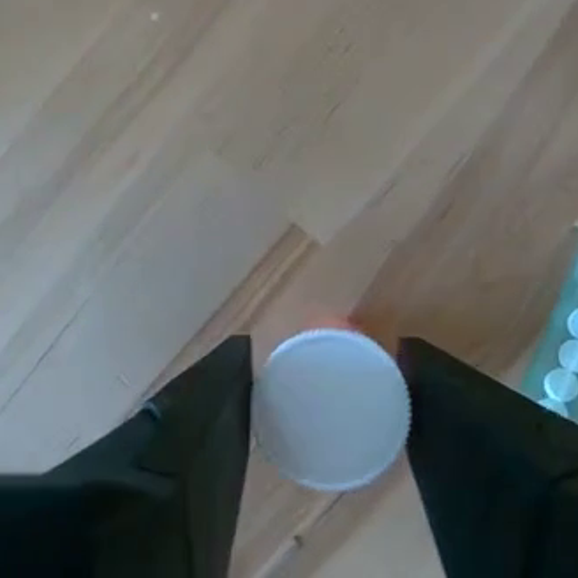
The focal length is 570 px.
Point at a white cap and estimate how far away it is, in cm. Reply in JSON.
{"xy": [332, 407], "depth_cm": 9.2}
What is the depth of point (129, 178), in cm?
16.5
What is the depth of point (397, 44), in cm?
15.6
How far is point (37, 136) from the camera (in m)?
0.17
